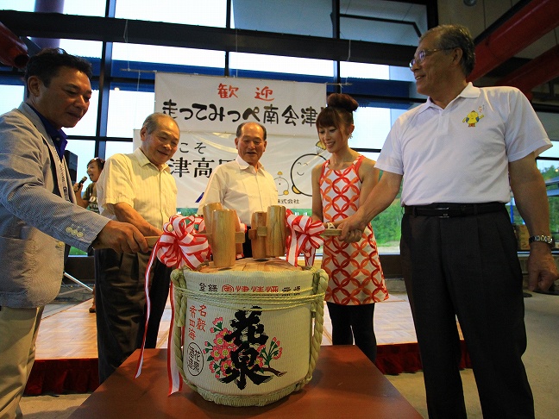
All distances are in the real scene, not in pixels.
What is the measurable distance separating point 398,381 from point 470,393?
1.38ft

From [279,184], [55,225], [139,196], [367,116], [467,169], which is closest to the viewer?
[55,225]

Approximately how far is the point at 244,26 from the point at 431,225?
190 inches

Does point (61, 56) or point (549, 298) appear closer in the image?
point (61, 56)

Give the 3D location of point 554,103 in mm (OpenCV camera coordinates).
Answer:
(5144, -1976, 5857)

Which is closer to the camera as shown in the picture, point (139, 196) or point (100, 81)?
point (139, 196)

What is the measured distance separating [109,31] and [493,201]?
17.0 ft

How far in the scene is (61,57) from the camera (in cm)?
124

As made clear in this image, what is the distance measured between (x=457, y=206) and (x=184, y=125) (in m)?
3.59

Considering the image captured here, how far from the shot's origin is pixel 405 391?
1.99 m

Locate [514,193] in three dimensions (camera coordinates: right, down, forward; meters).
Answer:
(0.86, -0.06, 1.14)

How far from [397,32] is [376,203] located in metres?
5.11

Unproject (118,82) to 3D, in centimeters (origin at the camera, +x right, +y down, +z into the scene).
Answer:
(-235, -186, 474)

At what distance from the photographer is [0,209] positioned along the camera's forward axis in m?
1.05

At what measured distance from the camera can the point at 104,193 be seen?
1549 mm

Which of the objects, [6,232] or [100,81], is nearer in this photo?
[6,232]

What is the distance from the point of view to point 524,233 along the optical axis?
490 cm

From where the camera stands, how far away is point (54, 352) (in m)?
2.10

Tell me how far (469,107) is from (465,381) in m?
1.86

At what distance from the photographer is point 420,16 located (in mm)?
5302

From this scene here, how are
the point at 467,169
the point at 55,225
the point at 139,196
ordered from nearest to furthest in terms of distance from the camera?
the point at 55,225 < the point at 467,169 < the point at 139,196

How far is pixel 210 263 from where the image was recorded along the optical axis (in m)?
0.88

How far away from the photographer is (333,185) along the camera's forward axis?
1658 millimetres
